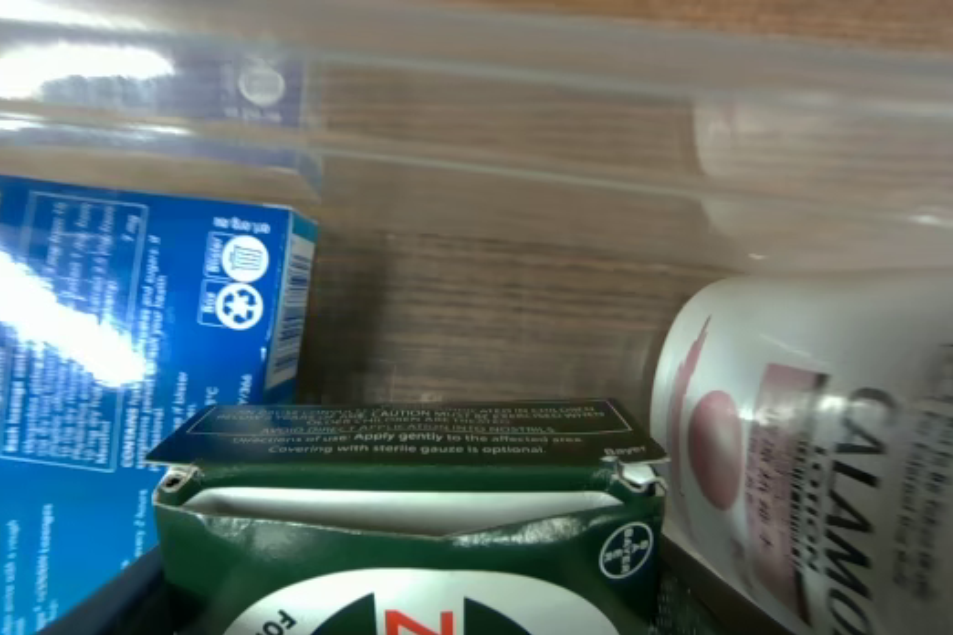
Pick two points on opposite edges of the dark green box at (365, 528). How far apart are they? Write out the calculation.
Real size ≈ 5.8 cm
Endpoints: (159, 528), (659, 528)
Apparent size = 659 - 159 = 500 px
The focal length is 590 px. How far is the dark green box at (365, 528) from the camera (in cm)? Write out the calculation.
Depth = focal length · real size / apparent size = 590 · 5.8 / 500 = 6.8 cm
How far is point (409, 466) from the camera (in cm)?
7.0
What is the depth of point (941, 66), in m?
0.140
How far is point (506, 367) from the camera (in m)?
0.147
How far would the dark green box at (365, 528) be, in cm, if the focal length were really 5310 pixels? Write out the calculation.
Depth = focal length · real size / apparent size = 5310 · 5.8 / 500 = 61.6 cm
